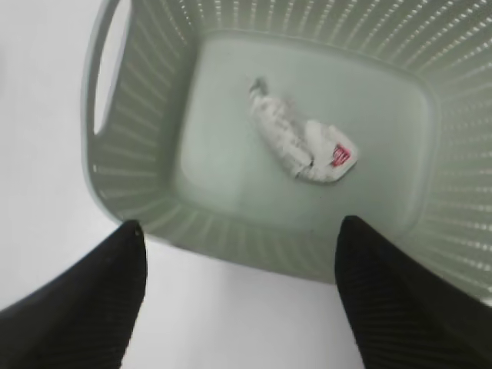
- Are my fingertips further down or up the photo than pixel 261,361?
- Up
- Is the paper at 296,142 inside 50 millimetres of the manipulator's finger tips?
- No
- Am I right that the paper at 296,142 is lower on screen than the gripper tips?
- No
